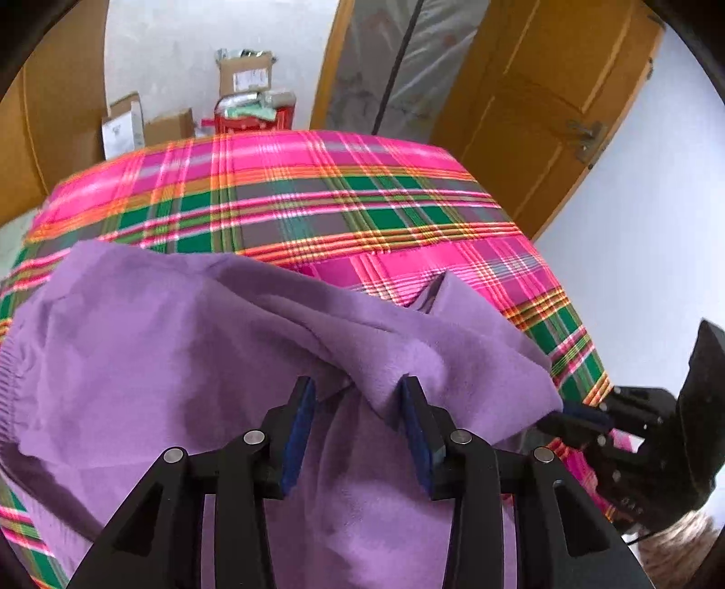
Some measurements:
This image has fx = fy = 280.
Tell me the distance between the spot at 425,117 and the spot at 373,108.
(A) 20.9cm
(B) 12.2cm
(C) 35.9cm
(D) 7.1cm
(C) 35.9cm
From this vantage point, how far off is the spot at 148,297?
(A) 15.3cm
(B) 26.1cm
(A) 15.3cm
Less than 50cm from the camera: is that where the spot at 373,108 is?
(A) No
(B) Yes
(A) No
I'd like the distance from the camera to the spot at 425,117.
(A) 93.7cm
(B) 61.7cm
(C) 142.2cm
(C) 142.2cm
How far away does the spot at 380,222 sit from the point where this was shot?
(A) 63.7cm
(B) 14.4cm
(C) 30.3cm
(C) 30.3cm
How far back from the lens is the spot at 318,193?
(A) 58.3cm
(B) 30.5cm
(B) 30.5cm
